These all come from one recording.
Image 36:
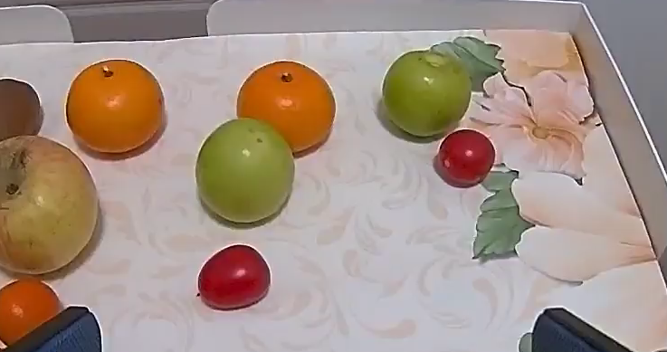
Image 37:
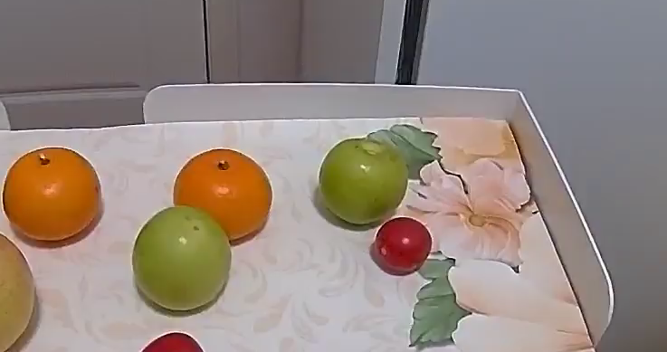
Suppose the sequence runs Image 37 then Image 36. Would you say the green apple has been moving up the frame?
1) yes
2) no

1

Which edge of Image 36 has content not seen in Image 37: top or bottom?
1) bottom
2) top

1

